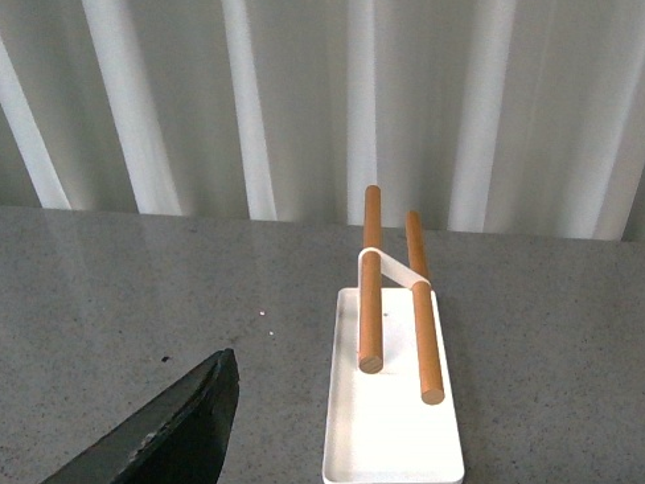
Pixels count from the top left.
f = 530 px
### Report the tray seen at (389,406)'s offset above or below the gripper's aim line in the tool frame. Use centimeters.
A correction of 27.0 centimeters down.

